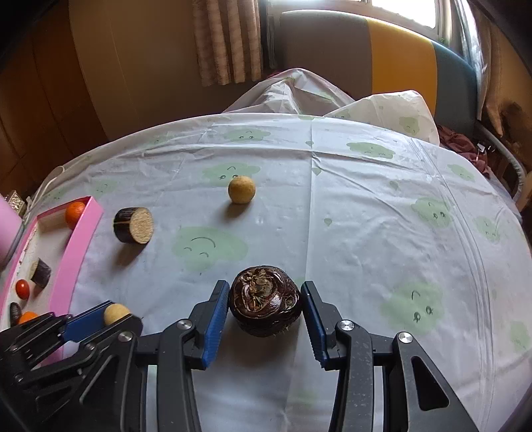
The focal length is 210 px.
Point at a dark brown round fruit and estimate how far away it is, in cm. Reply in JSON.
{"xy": [265, 305], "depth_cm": 9.9}
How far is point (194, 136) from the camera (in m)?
0.291
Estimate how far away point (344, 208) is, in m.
0.179
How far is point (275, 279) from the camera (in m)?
0.110
